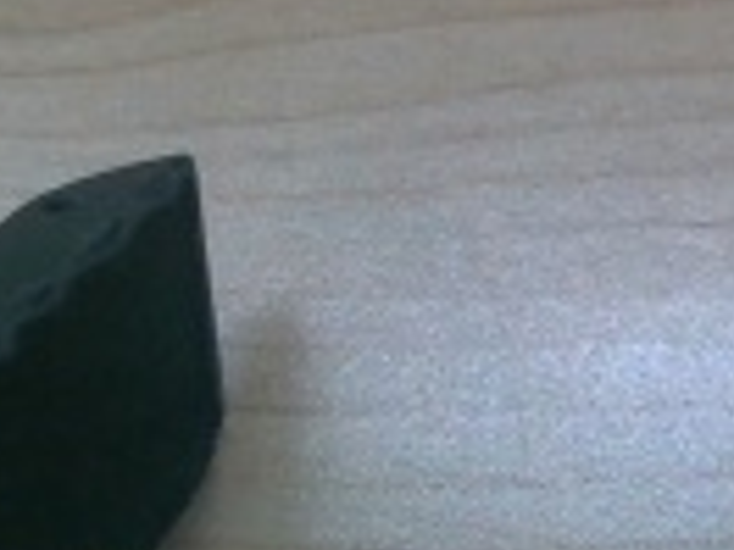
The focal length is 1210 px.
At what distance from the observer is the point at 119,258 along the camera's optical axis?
81 millimetres

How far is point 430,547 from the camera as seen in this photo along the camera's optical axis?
10.2 cm

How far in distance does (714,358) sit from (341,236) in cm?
3.6

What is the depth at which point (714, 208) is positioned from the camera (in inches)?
4.24

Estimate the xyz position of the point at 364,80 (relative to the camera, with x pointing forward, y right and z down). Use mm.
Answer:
(120, 0, -19)

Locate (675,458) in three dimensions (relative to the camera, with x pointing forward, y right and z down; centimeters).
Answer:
(10.0, 2.6, 1.5)

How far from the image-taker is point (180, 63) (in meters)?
0.124

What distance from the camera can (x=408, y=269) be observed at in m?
0.112

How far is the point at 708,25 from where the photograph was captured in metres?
0.115

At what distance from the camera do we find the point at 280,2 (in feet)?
0.410

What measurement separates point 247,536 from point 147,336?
2.8 cm

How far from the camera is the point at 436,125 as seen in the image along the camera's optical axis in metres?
0.116

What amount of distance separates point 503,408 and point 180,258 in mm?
32

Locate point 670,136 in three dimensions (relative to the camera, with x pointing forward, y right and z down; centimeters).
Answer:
(11.1, 2.8, -1.3)

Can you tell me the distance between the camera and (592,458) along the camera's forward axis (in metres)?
0.102
